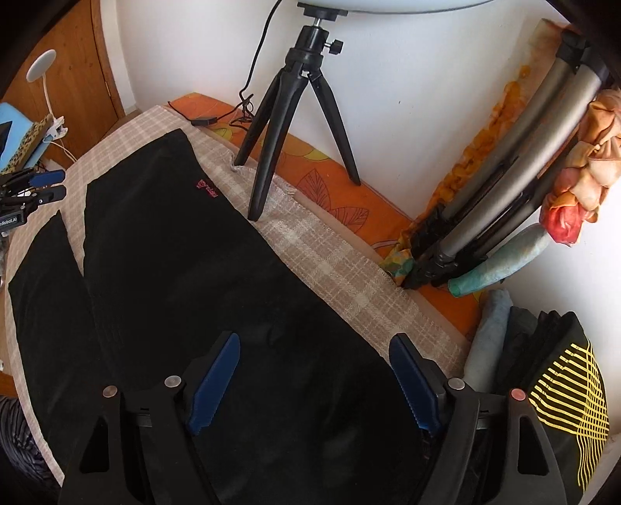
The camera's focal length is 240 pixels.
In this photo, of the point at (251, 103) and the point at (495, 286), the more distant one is the point at (251, 103).
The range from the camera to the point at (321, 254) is 24 centimeters.
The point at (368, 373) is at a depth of 16 centimeters.
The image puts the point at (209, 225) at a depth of 24 centimeters.
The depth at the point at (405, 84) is 16 centimeters.
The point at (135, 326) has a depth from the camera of 18 centimeters.
